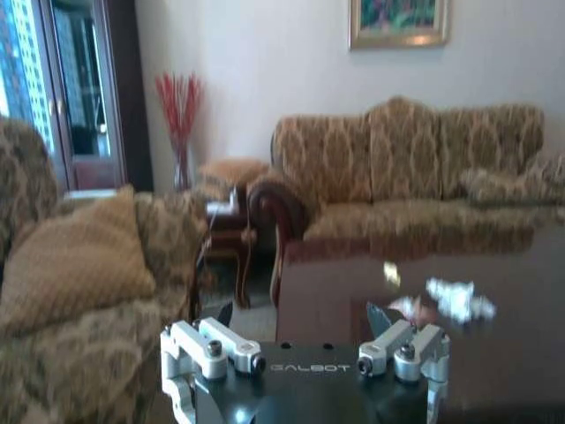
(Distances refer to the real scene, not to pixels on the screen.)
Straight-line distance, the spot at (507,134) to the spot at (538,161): 0.25 m.
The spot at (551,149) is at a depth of 2.44 m.
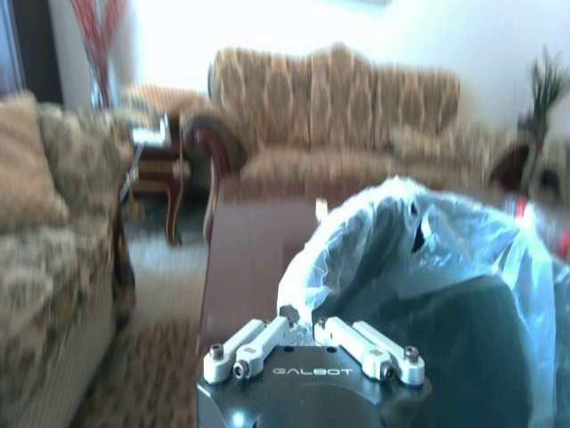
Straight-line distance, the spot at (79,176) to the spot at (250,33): 1.76 m.
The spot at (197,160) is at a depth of 1.69 m.
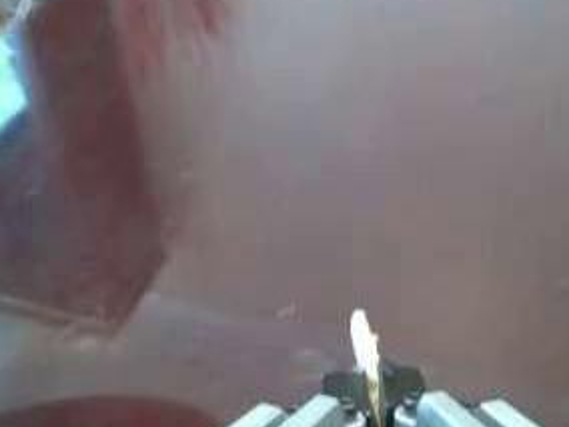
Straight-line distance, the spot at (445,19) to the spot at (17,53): 0.30 m.
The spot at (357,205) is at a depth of 0.31 m.
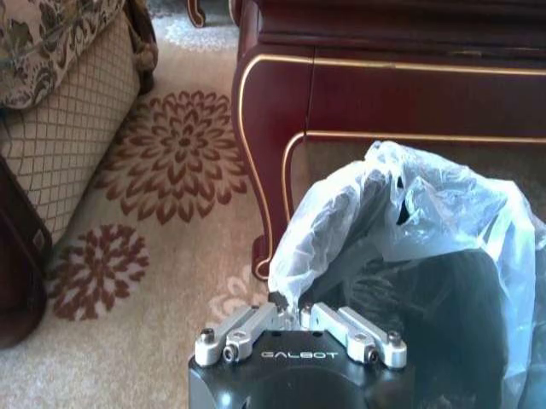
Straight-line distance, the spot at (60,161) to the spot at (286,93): 0.57 m.
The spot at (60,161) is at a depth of 0.65 m.
